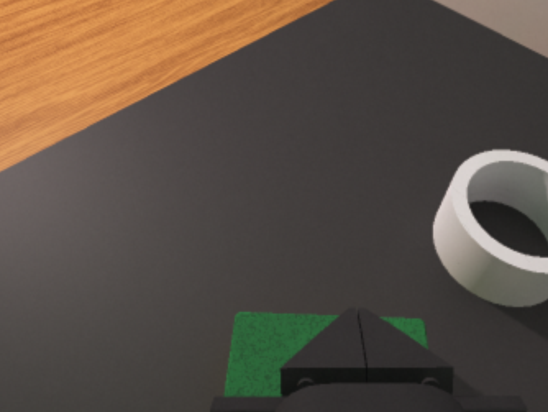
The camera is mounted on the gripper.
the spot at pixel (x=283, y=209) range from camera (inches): 13.6
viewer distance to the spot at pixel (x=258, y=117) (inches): 15.8
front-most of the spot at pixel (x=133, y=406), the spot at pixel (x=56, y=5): spot at pixel (x=133, y=406)
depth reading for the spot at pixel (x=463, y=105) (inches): 16.0
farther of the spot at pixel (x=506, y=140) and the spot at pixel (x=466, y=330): spot at pixel (x=506, y=140)
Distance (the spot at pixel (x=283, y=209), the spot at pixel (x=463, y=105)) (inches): 8.0
